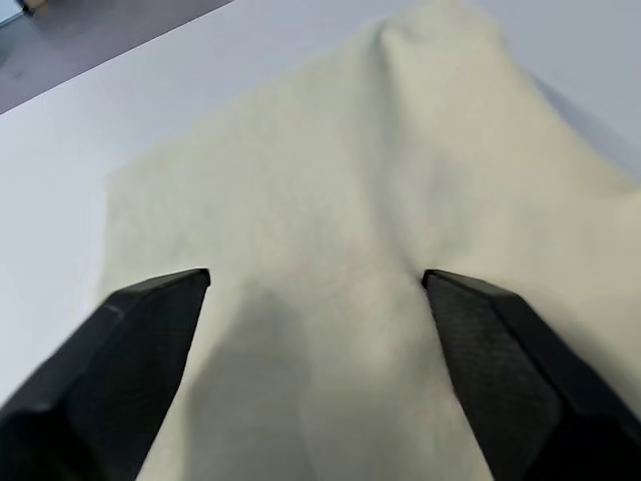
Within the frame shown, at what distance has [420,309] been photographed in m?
0.09

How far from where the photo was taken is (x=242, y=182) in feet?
0.44

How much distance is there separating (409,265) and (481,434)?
48mm

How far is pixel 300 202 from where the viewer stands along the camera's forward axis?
0.379ft

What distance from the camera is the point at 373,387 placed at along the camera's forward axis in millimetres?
84

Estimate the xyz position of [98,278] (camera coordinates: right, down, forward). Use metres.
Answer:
(-0.090, 0.008, 0.123)

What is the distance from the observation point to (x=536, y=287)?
3.64 inches

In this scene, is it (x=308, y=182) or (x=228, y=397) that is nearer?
(x=228, y=397)

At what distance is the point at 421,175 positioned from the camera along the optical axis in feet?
0.36

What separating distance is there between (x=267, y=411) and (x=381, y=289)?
0.05m

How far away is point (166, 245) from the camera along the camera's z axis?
0.413 feet

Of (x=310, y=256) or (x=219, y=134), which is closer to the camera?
(x=310, y=256)

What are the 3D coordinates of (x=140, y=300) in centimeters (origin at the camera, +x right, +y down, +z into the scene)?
(-3.8, 0.9, 6.5)

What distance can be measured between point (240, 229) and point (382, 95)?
8.4 cm

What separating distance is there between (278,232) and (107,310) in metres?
0.06

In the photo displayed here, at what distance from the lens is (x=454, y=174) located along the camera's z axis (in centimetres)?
11.2

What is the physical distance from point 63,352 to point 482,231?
115 mm

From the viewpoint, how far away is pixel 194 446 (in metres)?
0.08

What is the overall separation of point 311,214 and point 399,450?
7.7 centimetres

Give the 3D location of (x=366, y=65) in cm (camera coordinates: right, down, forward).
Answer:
(2.2, -9.2, 14.6)
